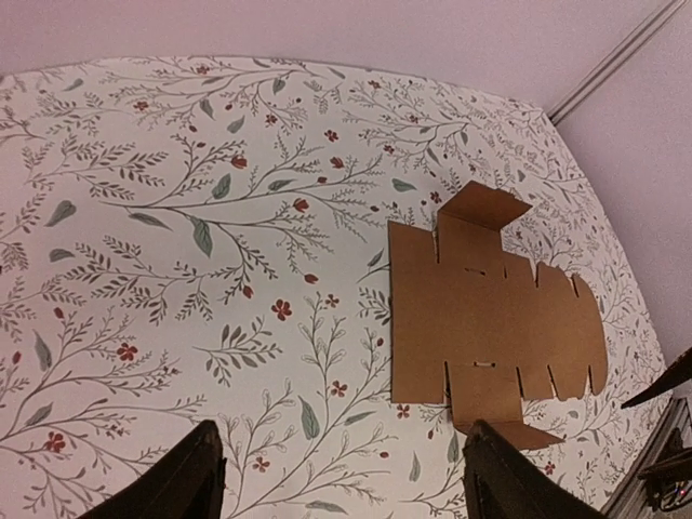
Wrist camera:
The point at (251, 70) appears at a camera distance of 16 inches.
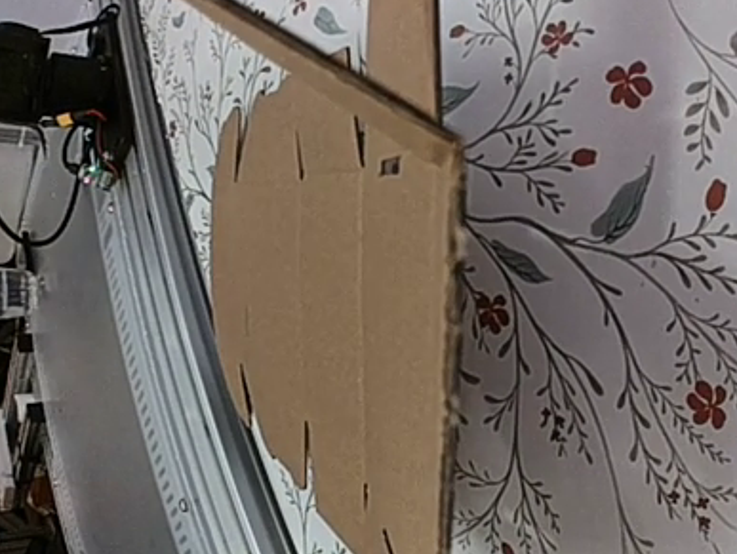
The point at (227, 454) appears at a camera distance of 16 inches.
